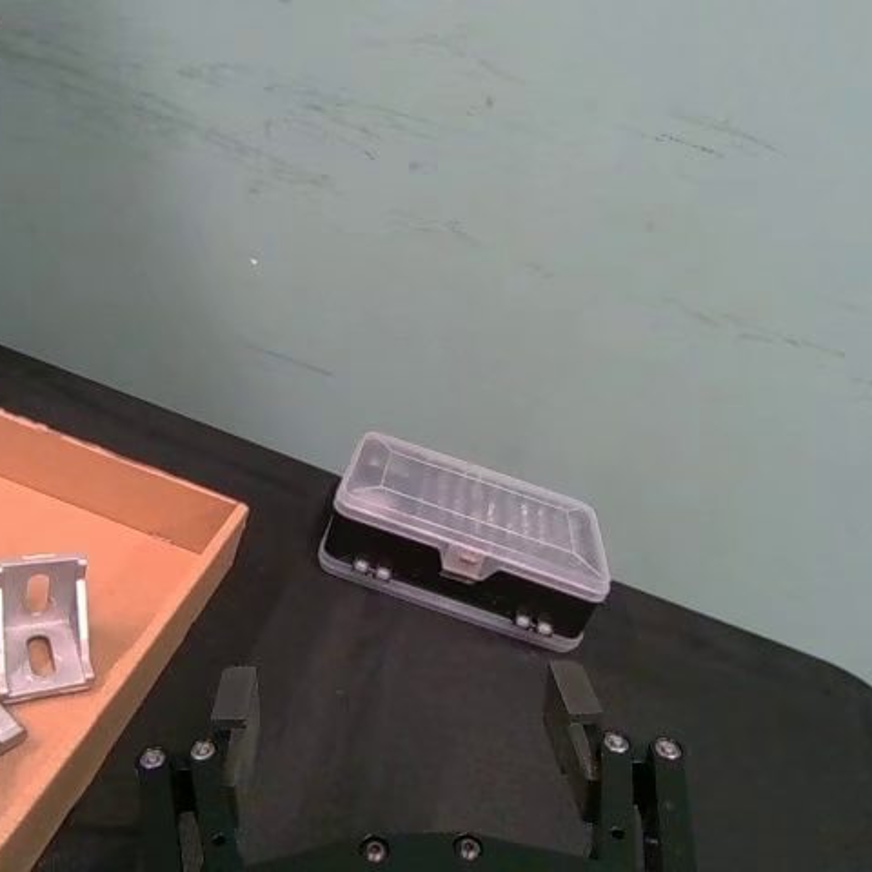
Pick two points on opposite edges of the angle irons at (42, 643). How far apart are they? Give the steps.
Actual span ≈ 5.5 cm
Edges: (36, 557), (46, 697)
Apparent span = √((46 - 36)² + (697 - 557)²) = 140 px
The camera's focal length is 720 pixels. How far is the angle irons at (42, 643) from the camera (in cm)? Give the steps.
Depth = focal length · actual span / apparent span = 720 · 5.5 / 140 = 28.3 cm
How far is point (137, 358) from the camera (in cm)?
81.2
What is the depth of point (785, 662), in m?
0.45
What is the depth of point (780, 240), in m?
0.60
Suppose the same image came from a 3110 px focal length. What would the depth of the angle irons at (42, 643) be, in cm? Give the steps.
Depth = focal length · actual span / apparent span = 3110 · 5.5 / 140 = 122.2 cm
